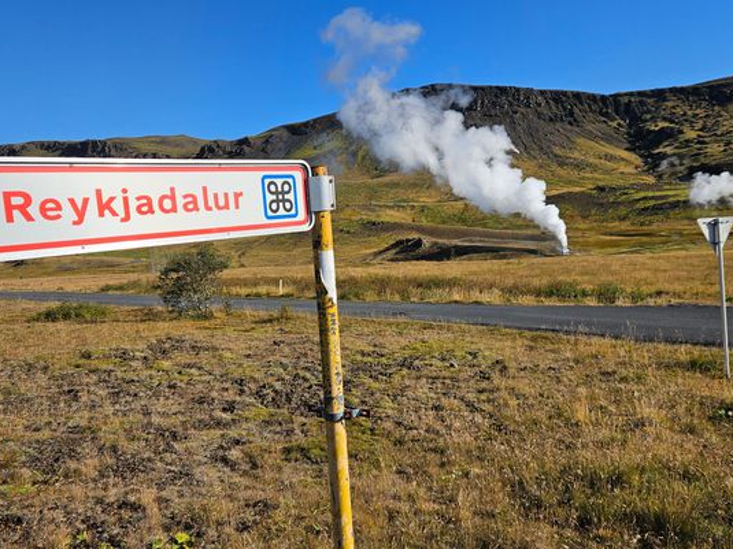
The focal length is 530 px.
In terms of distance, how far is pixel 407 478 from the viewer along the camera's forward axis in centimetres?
516

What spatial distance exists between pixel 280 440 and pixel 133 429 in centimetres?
199

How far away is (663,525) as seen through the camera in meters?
3.91

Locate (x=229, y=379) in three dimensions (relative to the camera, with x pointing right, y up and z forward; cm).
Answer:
(-247, -190, 949)

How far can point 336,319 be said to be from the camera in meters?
2.38

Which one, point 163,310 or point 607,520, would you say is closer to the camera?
point 607,520

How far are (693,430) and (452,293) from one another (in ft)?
59.6

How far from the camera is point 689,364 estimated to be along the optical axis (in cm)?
975

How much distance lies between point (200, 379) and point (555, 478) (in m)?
6.62

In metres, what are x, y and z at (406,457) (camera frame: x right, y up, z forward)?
(0.42, -1.95, 5.67)

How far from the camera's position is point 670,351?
36.2 feet

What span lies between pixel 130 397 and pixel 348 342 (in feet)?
19.3

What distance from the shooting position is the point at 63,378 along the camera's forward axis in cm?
972

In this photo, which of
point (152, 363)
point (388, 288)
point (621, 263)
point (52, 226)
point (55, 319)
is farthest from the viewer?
point (621, 263)

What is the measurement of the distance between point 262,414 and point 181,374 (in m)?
3.19

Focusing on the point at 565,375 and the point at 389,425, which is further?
the point at 565,375

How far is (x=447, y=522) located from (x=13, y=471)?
451cm

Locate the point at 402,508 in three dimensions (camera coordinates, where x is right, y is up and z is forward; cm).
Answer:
(29, -192, 438)

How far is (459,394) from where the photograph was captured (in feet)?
26.7

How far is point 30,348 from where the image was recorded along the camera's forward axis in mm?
13122

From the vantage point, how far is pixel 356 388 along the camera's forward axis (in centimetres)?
875

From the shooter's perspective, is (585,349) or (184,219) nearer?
(184,219)

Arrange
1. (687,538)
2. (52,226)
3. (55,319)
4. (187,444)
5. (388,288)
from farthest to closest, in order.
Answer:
(388,288), (55,319), (187,444), (687,538), (52,226)
